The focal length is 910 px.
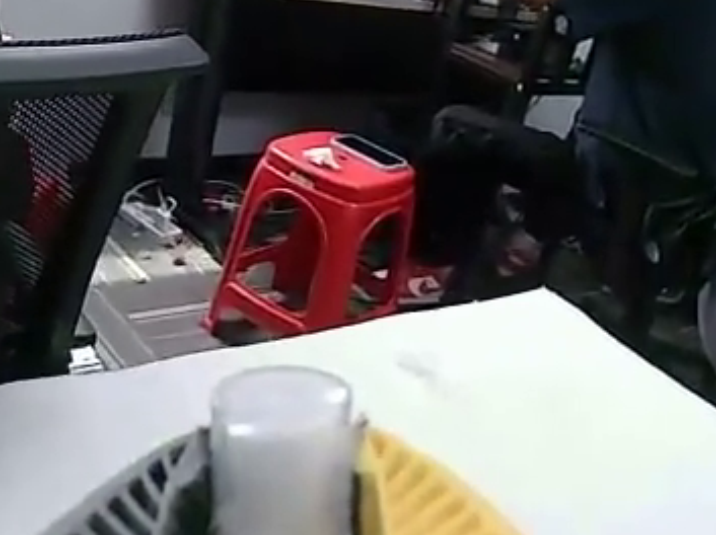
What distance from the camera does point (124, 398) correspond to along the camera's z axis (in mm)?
501

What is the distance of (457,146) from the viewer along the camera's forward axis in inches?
77.59

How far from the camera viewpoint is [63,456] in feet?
1.49

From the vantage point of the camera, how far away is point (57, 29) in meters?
2.12

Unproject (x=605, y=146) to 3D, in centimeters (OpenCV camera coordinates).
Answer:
(47.5, -23.2, 178.8)

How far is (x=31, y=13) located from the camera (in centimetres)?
207.2

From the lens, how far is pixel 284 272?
6.158 ft

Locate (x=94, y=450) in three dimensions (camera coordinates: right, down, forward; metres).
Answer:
(-0.135, 0.094, 0.463)

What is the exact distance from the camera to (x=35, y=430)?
0.47m

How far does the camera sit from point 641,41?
1.70 meters

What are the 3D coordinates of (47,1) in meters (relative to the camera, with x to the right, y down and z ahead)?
(-0.715, -0.615, 2.079)

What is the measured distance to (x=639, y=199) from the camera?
177.2cm
